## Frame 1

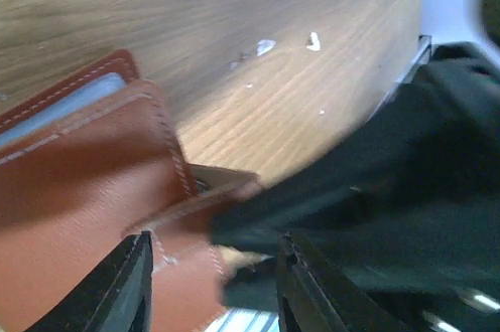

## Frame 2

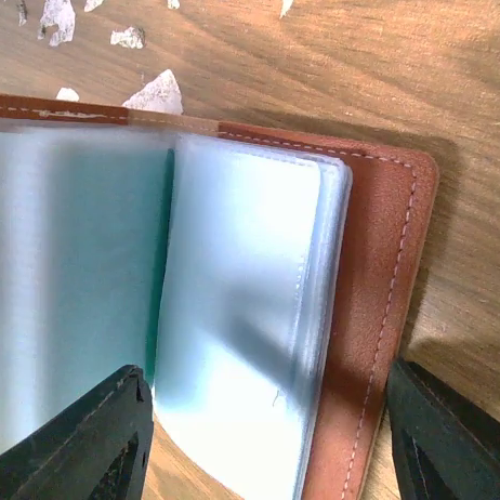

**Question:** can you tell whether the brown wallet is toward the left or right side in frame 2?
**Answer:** right

